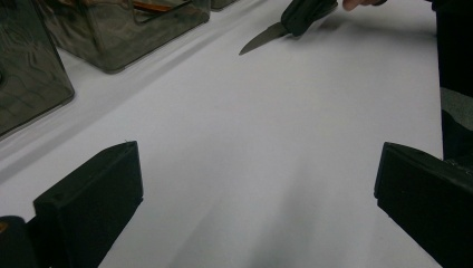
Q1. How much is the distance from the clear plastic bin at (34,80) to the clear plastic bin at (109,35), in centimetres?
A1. Approx. 6.2 centimeters.

